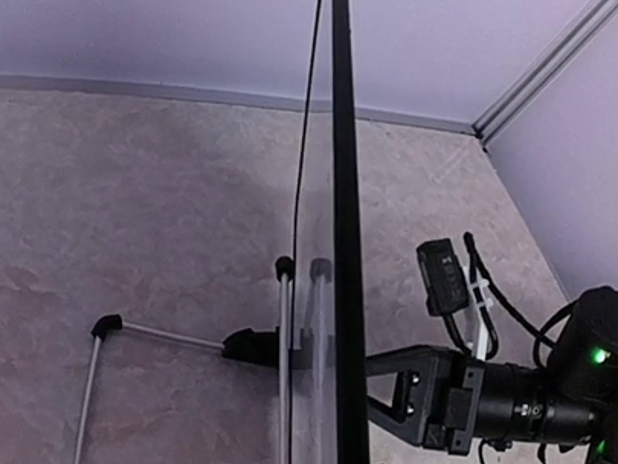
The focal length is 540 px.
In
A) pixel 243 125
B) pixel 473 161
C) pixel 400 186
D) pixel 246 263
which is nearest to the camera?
pixel 246 263

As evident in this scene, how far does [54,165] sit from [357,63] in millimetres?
397

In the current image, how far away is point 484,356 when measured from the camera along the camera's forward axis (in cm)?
34.8

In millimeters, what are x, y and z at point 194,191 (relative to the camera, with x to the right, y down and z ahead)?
(-106, -37, 494)

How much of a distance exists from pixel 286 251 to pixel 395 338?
0.442 feet

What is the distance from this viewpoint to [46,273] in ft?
1.237

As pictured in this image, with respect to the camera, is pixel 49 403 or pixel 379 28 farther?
pixel 379 28

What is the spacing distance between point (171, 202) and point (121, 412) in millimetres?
197

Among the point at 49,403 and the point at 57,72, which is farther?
the point at 57,72

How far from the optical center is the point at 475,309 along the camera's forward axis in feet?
1.182

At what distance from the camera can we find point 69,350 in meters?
0.355

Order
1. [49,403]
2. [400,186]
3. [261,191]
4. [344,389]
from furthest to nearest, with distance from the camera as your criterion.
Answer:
[400,186], [261,191], [49,403], [344,389]

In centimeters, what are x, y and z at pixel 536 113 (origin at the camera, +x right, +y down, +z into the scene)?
(36.9, -19.4, 81.2)

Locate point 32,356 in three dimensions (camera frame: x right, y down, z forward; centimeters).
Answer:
(-19.4, 8.7, 33.8)

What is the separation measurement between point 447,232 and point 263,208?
24.6 centimetres

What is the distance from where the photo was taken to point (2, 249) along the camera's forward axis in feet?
1.206

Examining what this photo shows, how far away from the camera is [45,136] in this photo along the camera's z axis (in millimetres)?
442

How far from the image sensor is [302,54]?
0.612 metres

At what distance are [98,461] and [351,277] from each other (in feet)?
0.961

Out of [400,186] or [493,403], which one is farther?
[400,186]

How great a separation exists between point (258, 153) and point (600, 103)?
52.4cm

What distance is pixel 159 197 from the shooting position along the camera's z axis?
0.470 m

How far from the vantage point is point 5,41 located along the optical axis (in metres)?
0.452
